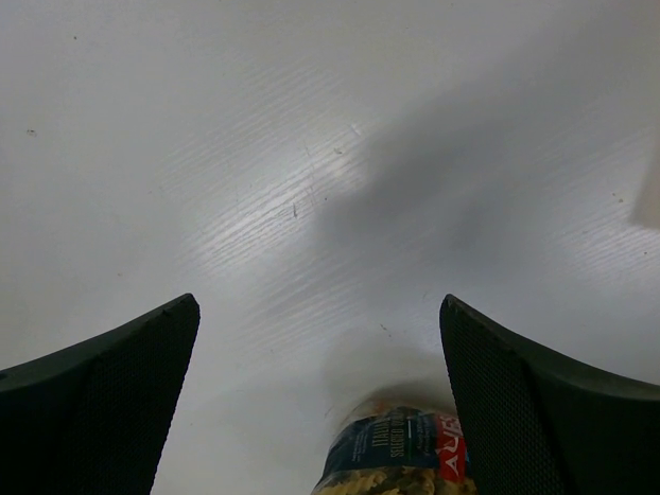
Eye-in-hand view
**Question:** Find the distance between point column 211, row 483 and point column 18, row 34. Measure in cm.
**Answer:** about 35.7 cm

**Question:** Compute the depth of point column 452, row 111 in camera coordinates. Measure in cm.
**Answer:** about 26.0 cm

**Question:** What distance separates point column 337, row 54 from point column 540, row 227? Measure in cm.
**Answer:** about 17.0 cm

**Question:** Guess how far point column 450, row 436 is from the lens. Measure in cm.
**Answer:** about 24.6 cm

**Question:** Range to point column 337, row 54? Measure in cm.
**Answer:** about 26.1 cm

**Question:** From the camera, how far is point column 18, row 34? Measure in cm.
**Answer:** about 27.8 cm

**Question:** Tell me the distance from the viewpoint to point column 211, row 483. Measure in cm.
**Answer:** about 33.5 cm

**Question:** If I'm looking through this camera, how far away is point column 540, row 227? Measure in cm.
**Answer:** about 26.9 cm

